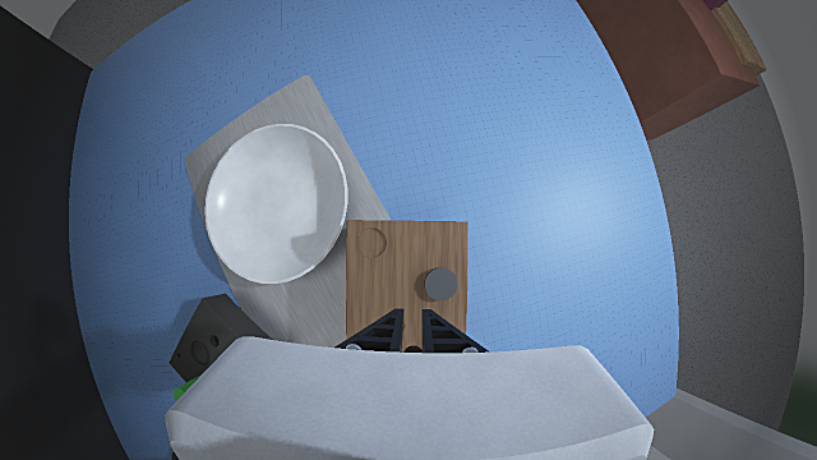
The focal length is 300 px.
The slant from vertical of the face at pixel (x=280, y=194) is 90 degrees.
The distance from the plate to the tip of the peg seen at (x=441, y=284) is 0.8 cm.
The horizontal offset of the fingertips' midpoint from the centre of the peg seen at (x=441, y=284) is 2.8 cm.
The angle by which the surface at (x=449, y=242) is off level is 0 degrees.
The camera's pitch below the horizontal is 85 degrees.
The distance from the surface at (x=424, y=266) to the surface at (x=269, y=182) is 21.4 cm.
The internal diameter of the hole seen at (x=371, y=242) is 2.7 cm.
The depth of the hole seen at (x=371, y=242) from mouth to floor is 0.3 cm.
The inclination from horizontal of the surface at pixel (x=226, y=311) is 90 degrees.
